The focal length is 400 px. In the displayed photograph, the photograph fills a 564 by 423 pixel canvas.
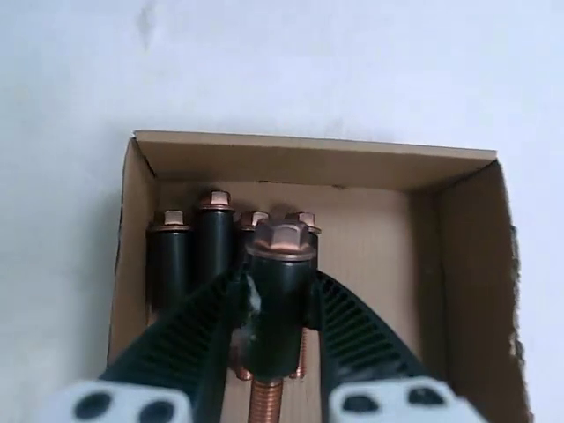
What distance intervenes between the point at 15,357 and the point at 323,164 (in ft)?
0.53

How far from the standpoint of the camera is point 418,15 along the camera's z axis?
232 millimetres

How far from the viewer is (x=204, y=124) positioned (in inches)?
8.09

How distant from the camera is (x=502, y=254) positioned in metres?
0.16

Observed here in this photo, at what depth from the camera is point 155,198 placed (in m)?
0.19

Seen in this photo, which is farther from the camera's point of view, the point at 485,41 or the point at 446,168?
the point at 485,41

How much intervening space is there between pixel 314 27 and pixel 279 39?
0.069 feet

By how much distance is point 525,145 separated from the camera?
0.731 feet

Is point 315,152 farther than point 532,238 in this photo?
No

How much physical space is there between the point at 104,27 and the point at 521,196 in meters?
0.24

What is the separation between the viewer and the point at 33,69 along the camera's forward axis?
202 mm

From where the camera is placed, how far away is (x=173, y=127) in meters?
0.20

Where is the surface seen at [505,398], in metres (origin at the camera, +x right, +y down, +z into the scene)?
(0.083, 0.072, 0.154)

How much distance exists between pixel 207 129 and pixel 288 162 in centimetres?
5.9

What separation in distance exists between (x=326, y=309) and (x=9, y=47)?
212 mm

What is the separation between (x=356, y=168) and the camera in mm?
176

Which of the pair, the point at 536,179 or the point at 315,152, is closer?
the point at 315,152

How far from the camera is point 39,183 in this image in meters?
0.19

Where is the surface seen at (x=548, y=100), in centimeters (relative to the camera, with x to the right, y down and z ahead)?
(15.0, -6.5, 23.1)

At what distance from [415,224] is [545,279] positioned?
75mm

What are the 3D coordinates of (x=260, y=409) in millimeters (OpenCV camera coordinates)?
(-9, 63, 127)
